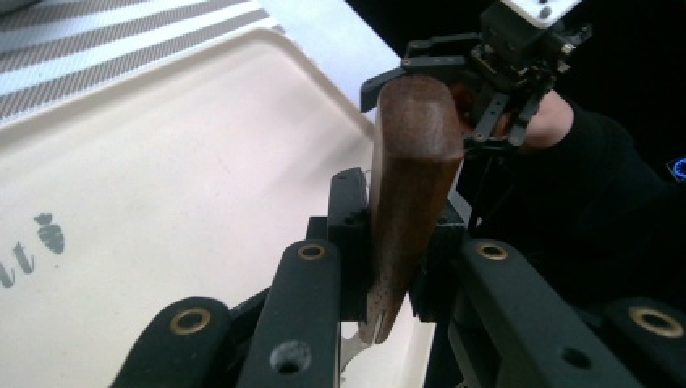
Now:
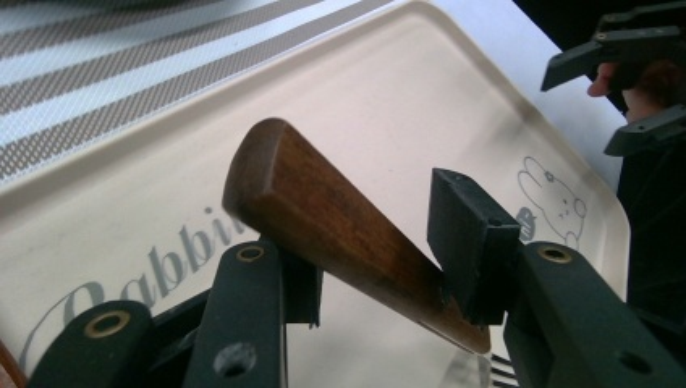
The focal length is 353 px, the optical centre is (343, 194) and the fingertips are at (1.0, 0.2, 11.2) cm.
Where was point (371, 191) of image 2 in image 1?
[195, 216]
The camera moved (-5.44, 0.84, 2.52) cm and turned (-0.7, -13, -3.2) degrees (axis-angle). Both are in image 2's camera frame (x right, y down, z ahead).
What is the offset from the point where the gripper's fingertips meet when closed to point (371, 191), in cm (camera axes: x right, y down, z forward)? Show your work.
In image 1: (195, 216)
Lens distortion: small
Without the rotation = (195, 216) rotated by (0.7, 13, 3.2) degrees = (282, 205)
Shift in x = 282 - 371 = -89 px
Pixels from centre = 282 - 343 = -61 px
Depth = (focal length · move right - pixels from centre · move ahead) / shift = (353 · (-5.44) - (-61) · 2.52) / (-89) = (-1920.32 - (-153.72)) / (-89) = -1766.6 / (-89) = 19.8 cm
Right of the camera = (x - centre x) · depth / focal length = (371 - 343) · 19.8 / 353 = 1.6 cm
Down from the camera = (y - centre y) · depth / focal length = (191 - 194) · 19.8 / 353 = -0.2 cm
Offset = (right, down, depth) - fingertips = (1.6, -0.2, 19.8) - (1.0, 0.2, 11.2) = (0.6, -0.4, 8.6) cm
Between the fingers? no
